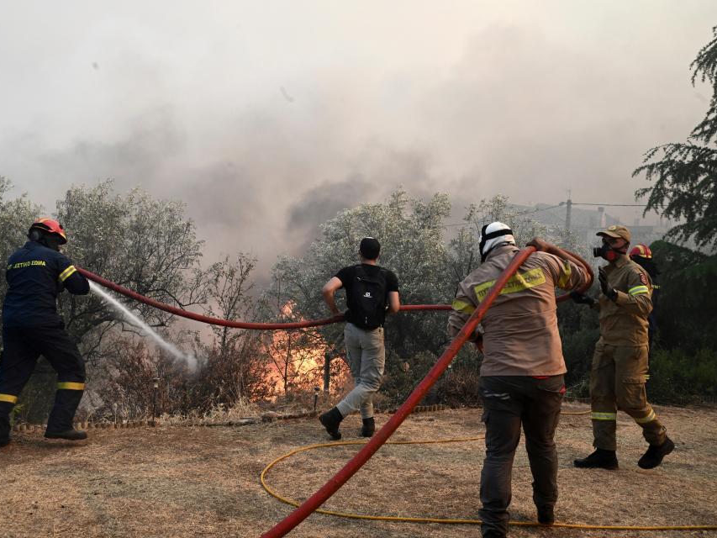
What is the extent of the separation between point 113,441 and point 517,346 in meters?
3.98

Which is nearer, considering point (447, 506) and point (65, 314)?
point (447, 506)

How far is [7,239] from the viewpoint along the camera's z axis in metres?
17.3

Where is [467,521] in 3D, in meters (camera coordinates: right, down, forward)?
(0.67, 1.54, 3.70)

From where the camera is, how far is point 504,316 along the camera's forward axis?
3508 mm

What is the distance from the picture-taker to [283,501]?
13.3 ft

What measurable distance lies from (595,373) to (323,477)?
243 cm

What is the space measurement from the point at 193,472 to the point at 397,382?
7.15m

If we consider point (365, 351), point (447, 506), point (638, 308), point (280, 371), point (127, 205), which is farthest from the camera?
point (127, 205)

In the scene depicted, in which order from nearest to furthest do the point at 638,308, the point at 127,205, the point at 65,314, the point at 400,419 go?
the point at 400,419 < the point at 638,308 < the point at 65,314 < the point at 127,205

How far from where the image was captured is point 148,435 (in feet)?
19.2

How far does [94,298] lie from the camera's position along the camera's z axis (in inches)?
678

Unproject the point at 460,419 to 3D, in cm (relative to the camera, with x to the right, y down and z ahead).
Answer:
(121, 179, 724)

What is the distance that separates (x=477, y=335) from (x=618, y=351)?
5.87 ft

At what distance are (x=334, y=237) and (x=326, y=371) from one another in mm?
15574

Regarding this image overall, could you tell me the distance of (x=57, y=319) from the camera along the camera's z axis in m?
5.29

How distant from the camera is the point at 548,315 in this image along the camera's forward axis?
3522 millimetres

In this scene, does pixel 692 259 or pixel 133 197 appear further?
pixel 133 197

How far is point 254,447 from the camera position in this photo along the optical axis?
5583mm

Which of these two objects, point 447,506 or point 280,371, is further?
point 280,371

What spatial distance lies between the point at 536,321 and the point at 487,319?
0.28m

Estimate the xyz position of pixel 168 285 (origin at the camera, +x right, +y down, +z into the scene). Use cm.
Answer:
(-619, 53, 1953)

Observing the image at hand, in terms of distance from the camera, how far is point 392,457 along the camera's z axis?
5306 mm
